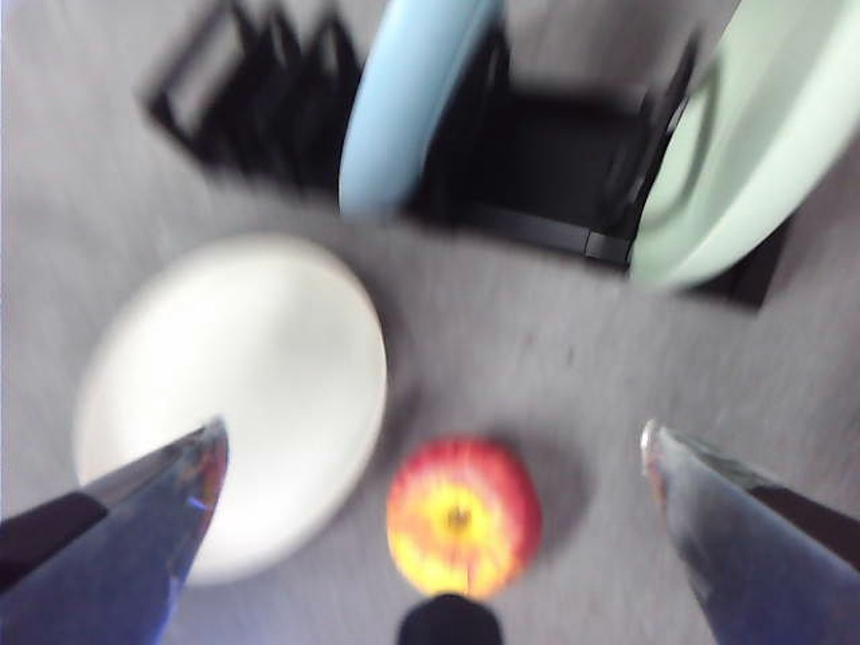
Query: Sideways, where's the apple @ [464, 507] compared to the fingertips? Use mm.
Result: Right 10 mm
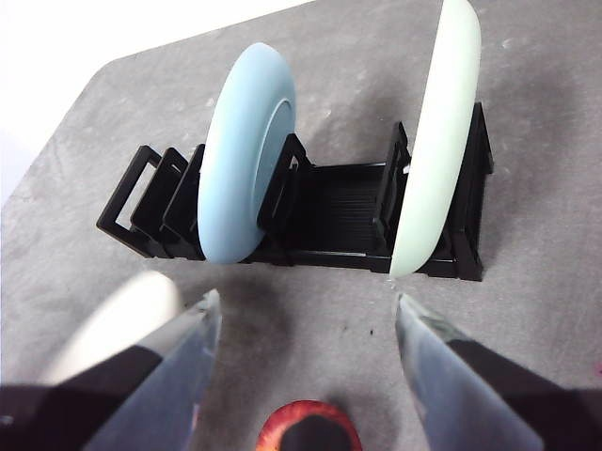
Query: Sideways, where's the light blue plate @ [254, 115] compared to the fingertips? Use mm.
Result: Left 39 mm
